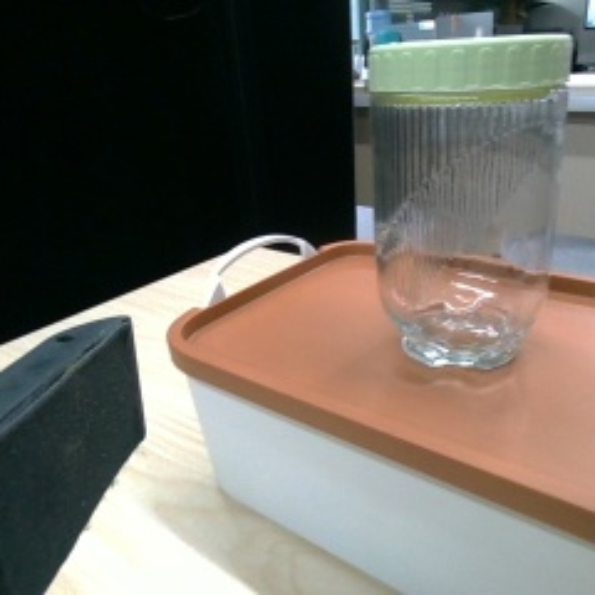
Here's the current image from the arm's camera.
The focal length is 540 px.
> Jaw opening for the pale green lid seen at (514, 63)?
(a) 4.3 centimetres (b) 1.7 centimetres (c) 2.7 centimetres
(b)
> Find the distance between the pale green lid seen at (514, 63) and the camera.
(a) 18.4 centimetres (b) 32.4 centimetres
(a)
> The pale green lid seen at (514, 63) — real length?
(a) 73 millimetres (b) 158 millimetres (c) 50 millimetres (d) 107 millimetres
(a)
